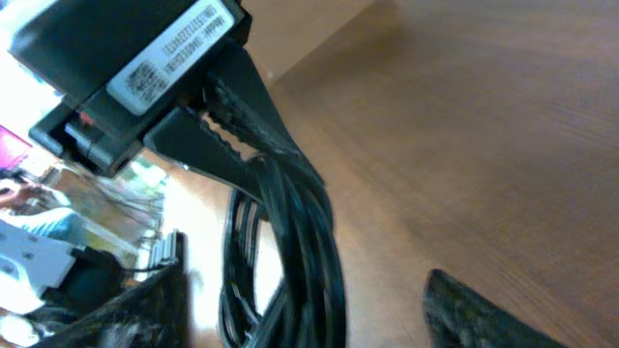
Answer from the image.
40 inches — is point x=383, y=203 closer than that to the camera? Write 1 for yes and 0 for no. 1
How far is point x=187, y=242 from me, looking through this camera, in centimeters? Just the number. 57.5
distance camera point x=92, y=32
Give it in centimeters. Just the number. 10.7
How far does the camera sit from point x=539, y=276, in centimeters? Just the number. 24.2
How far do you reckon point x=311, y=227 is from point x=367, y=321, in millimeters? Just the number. 218
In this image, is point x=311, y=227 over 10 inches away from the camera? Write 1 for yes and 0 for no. 0
